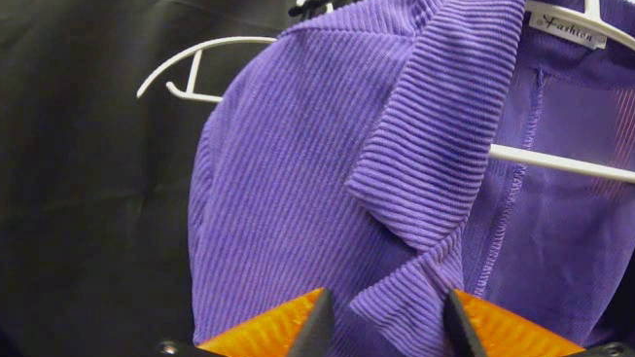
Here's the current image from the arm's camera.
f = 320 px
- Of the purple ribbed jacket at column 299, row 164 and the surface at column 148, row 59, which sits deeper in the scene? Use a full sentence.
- Of the two, the purple ribbed jacket at column 299, row 164 and the surface at column 148, row 59, the farther is the surface at column 148, row 59.
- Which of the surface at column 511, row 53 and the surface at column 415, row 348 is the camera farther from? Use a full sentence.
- From the camera's viewpoint, the farther of the surface at column 511, row 53 and the surface at column 415, row 348 is the surface at column 415, row 348.
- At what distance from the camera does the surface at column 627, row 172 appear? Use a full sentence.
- Relative to the camera, the surface at column 627, row 172 sits at a depth of 118 millimetres.
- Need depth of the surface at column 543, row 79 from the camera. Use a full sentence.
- Looking through the camera, the surface at column 543, row 79 is about 131 millimetres away.
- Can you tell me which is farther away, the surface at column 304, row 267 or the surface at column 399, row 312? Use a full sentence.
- Measured from the camera, the farther of the surface at column 304, row 267 and the surface at column 399, row 312 is the surface at column 304, row 267.
